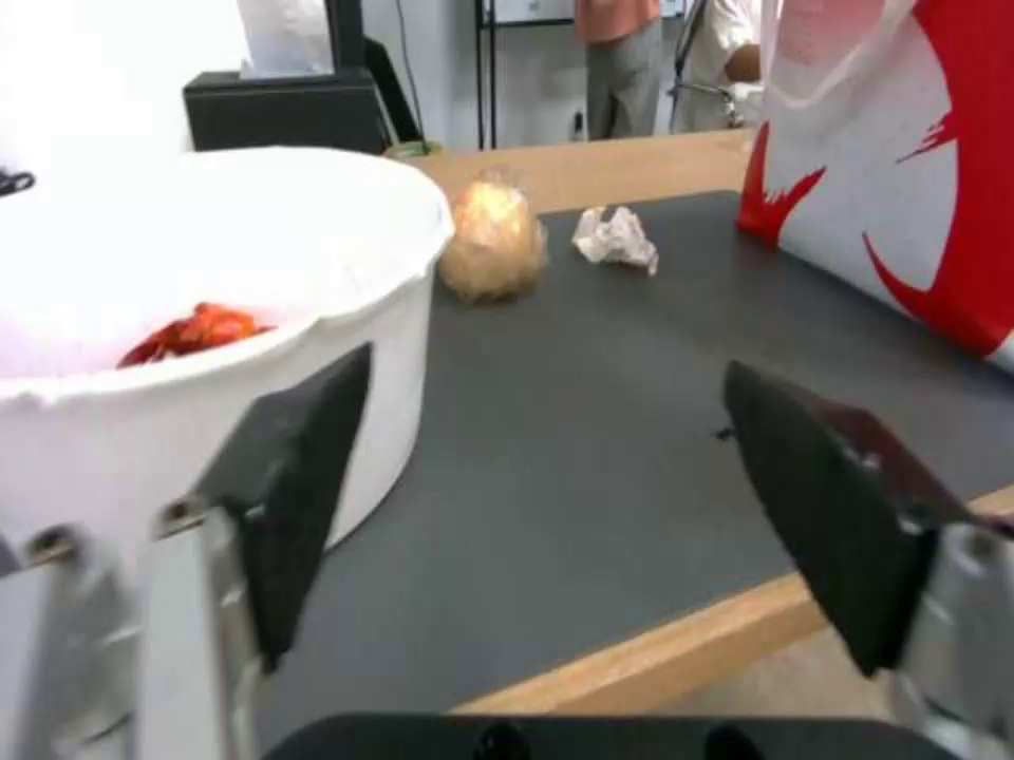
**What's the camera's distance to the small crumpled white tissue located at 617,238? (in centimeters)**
43.2

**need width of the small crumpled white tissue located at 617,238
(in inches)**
1.9

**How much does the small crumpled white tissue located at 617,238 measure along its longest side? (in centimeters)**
7.1

